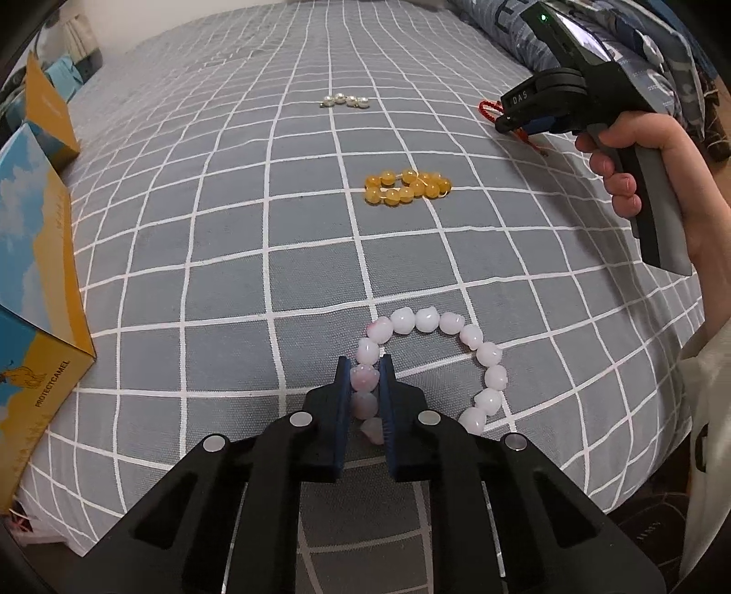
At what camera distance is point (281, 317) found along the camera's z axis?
128 mm

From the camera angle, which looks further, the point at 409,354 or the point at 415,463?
the point at 409,354

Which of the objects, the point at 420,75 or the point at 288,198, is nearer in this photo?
the point at 288,198

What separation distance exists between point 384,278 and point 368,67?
1.156 feet

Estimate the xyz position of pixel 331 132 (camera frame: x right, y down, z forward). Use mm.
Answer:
(-25, -132, 194)

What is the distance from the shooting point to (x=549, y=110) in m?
0.135

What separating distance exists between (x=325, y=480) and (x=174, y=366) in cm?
9.9

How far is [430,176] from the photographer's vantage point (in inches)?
6.69

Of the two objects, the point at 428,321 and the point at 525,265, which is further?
the point at 525,265

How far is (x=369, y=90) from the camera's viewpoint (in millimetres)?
245

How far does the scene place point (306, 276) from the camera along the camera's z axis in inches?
5.46

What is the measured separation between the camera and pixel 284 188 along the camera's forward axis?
0.534 ft

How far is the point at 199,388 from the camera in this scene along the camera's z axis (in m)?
0.109

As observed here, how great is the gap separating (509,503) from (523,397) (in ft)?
0.276

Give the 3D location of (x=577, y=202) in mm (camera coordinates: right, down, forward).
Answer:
(197, -90, 192)

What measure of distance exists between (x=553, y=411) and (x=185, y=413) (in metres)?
0.181

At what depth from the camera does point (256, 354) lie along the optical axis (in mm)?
120

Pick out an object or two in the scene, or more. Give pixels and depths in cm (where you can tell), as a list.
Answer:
- pink bead bracelet (434,361)
- yellow bead bracelet (405,188)
- grey checked bedspread (228,257): 14.1 cm
